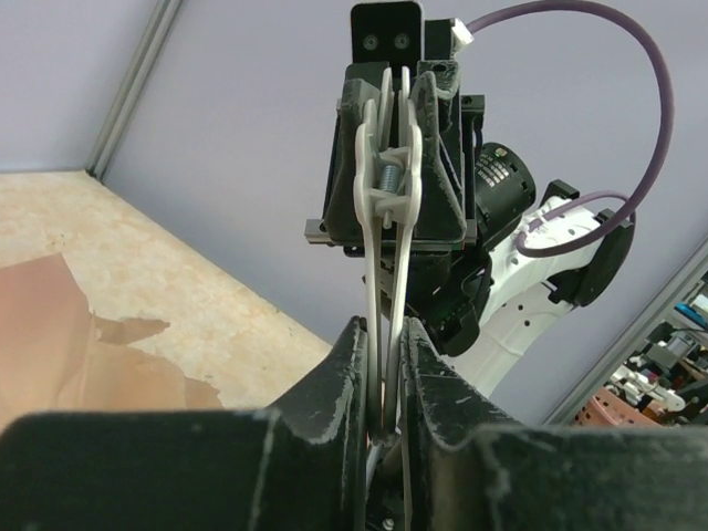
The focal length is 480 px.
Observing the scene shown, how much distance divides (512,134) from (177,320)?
60.1 cm

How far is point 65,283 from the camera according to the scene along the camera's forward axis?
20.4 cm

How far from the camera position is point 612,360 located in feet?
2.720

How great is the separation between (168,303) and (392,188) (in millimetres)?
643

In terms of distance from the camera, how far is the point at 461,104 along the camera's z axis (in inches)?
9.70

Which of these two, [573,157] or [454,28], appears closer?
[454,28]

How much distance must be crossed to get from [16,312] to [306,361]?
644 mm

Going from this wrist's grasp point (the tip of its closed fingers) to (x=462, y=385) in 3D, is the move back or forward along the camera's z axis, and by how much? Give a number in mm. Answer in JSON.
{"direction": "back", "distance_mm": 57}

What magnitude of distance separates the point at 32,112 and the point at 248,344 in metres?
0.512

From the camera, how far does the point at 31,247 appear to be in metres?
0.665

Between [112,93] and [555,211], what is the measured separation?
2.783 ft

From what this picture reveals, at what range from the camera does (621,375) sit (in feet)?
4.150

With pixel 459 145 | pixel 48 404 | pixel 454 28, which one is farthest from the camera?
pixel 454 28

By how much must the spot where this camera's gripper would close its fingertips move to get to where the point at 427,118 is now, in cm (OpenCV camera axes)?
(1.6, -7.0, 1.4)

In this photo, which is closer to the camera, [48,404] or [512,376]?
[48,404]

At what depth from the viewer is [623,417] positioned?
0.922 meters

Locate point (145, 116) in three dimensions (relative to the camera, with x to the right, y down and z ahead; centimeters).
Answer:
(-40.7, -29.1, 95.9)

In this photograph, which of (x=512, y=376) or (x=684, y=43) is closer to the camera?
(x=684, y=43)

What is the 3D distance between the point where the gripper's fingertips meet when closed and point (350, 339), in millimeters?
28

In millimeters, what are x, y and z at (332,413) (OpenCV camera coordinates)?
(-3, 24, 79)

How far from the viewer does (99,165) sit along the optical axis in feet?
3.256

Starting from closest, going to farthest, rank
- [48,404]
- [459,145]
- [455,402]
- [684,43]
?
[455,402], [48,404], [459,145], [684,43]

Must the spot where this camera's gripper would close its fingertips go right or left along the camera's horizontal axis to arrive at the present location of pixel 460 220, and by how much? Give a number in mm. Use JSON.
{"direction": "right", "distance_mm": 34}

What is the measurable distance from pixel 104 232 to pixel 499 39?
709 millimetres

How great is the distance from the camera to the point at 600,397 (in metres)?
0.952

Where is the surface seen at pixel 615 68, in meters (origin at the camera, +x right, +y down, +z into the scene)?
(0.412, -0.311, 0.720)

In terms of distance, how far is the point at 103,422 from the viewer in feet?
0.113
